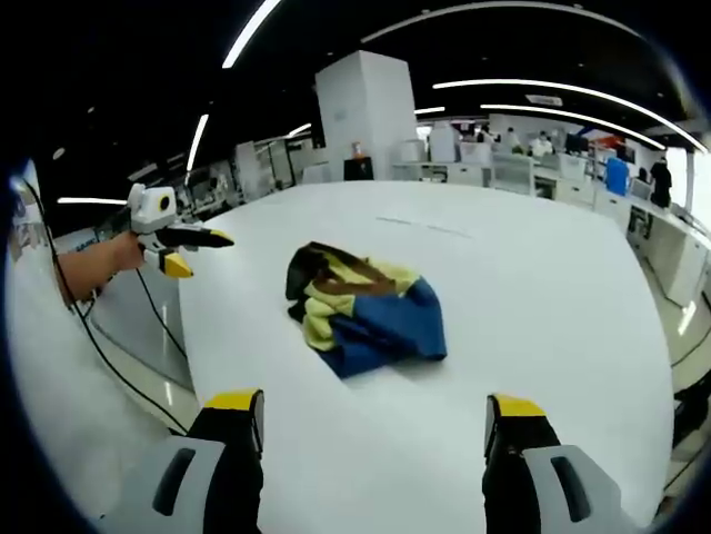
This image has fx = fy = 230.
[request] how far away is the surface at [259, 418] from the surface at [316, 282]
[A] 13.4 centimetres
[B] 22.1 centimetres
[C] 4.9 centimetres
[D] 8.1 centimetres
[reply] [B]
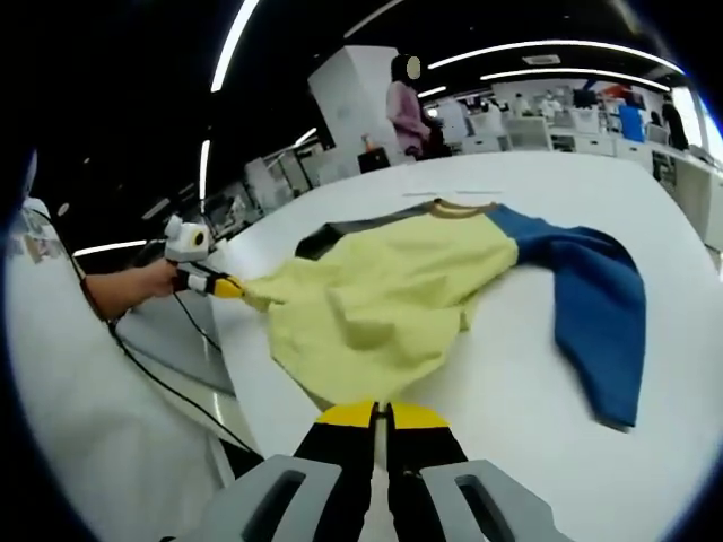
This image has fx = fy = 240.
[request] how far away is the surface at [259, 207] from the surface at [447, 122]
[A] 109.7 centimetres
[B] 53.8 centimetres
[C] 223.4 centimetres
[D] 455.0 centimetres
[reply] [D]
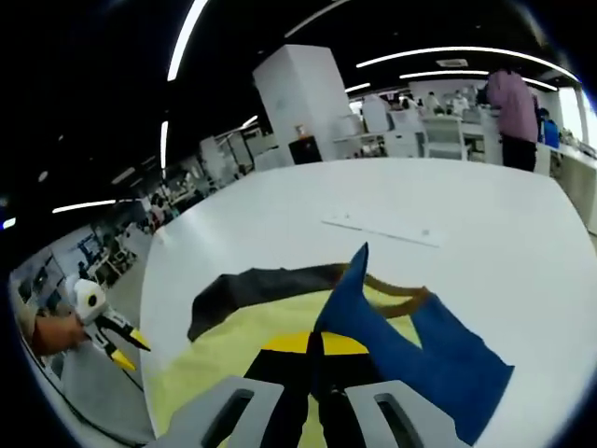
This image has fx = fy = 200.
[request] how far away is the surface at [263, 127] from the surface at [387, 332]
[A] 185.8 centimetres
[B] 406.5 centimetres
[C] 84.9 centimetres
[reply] [B]
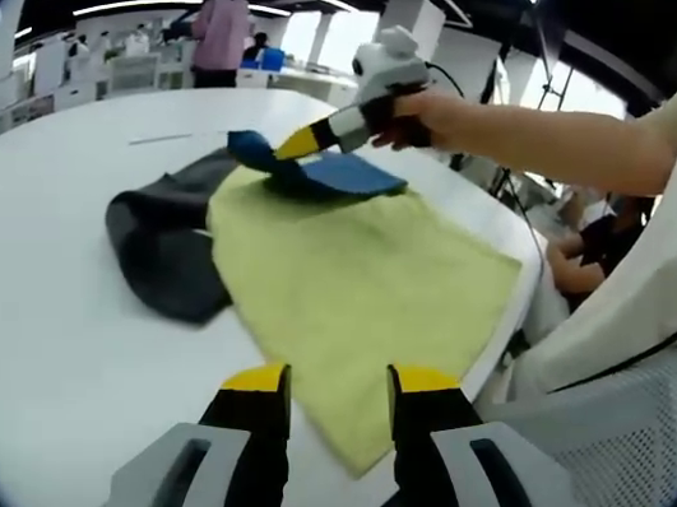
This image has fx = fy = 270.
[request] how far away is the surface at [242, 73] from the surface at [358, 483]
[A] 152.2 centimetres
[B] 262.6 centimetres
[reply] [B]
